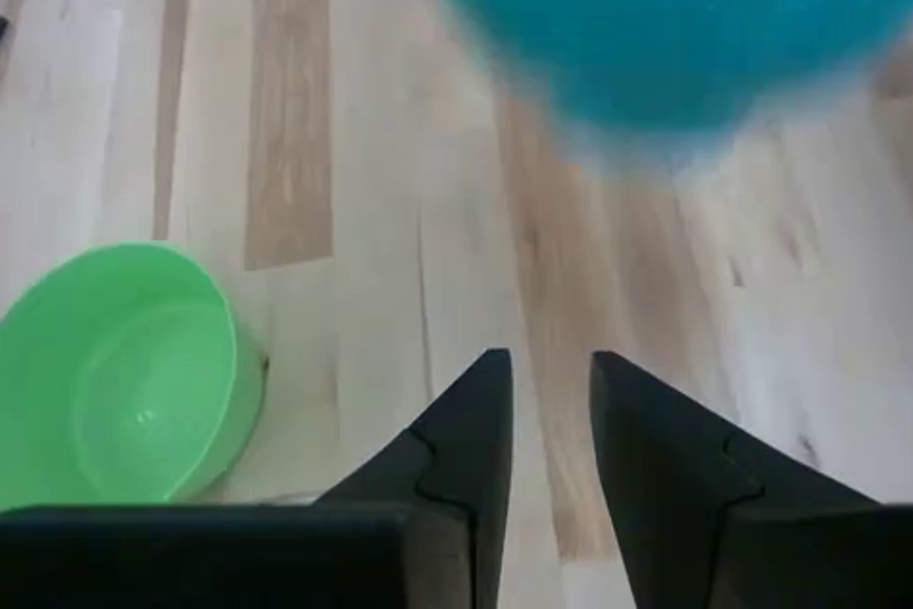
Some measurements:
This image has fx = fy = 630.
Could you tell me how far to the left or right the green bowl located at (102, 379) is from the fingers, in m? Something like 0.193 m to the left.
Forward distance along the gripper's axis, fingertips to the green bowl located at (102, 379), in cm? Something like 15.8 cm.
